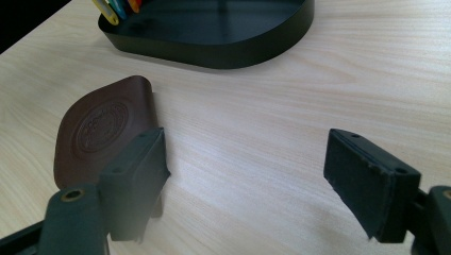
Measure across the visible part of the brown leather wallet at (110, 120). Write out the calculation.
True span ≈ 10.4 cm
Edge pixels: (54, 171), (150, 84)
Span in pixels = √((150 - 54)² + (171 - 84)²) = 130 px
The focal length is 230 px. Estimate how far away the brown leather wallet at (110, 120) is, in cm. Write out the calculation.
Distance from the camera = focal length · true span / span in pixels = 230 · 10.4 / 130 = 18.4 cm
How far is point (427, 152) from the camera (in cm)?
13.3
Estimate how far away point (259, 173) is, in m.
0.155
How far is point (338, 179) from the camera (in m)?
0.090
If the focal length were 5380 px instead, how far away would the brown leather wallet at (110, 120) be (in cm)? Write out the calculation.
Distance from the camera = focal length · true span / span in pixels = 5380 · 10.4 / 130 = 430.4 cm
